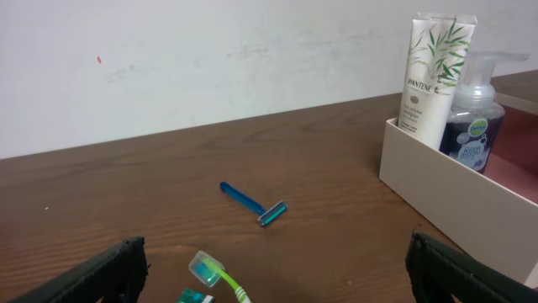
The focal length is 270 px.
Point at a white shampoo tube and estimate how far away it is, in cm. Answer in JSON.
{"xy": [441, 33], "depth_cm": 26.2}
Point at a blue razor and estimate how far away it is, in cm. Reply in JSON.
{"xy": [270, 215], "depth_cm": 33.7}
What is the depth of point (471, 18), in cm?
24.7
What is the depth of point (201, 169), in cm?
45.8
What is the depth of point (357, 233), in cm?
31.1
